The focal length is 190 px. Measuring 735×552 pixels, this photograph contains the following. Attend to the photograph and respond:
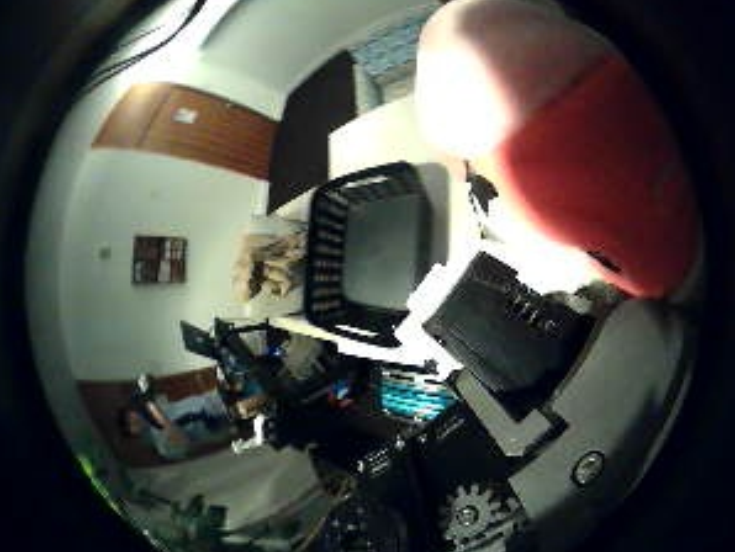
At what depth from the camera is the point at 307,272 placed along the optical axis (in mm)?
458

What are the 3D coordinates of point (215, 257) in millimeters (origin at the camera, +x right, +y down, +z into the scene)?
(-1936, -240, 1956)

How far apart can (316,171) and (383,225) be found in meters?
1.834

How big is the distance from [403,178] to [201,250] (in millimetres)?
2564

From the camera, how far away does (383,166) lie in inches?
13.45

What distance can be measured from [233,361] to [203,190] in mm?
2259

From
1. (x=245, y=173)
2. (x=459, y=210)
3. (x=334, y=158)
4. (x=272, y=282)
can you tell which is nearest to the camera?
(x=459, y=210)

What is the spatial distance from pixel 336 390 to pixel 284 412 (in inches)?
18.65

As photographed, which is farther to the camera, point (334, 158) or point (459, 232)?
point (334, 158)

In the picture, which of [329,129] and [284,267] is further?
[329,129]

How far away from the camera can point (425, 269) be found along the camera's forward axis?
0.375 meters

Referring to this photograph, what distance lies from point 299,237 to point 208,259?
1757 mm

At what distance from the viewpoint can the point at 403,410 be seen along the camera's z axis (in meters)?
0.492

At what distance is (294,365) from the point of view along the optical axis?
1272 millimetres

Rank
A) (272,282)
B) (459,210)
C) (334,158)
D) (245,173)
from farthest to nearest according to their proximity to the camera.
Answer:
(245,173), (272,282), (334,158), (459,210)

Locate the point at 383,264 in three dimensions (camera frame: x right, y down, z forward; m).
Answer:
(0.042, -0.029, 0.489)

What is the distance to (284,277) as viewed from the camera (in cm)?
99.1

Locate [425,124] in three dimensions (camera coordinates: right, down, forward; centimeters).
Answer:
(16.5, -42.8, 42.1)

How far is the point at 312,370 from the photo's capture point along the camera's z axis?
1237mm

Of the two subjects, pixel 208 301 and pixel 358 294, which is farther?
pixel 208 301

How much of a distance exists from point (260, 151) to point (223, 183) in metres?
0.856

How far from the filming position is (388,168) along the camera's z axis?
0.348 metres

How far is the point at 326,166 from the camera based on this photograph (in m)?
1.792
